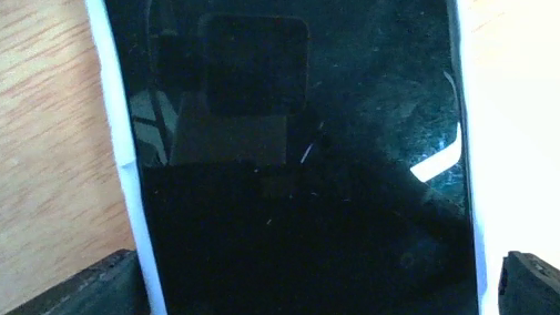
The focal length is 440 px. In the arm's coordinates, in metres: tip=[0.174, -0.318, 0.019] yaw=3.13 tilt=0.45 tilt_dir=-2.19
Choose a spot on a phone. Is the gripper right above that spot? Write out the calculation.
Phone: at (272, 3)
Going straight down, the gripper lands at: (324, 277)
Error right in the picture ≈ -0.013 m
Error up in the picture ≈ 0.058 m
Picture right, in the arm's axes = (cos(yaw), sin(yaw)) = (cos(3.13), sin(3.13)) = (-1.000, 0.012)
Picture up, in the arm's axes = (-sin(yaw), cos(yaw)) = (-0.012, -1.000)
Move = error right × picture right + error up × picture up = -0.013 × (-1.000, 0.012) + 0.058 × (-0.012, -1.000) = (0.012, -0.058) m
New position = tip + move = (0.174, -0.318) + (0.012, -0.058) = (0.186, -0.376) m
Length of the move = √(0.012² + (-0.058)²) = 0.059 m
Lined up (within 0.02 m)? 0.059 ≥ 0.02, so no
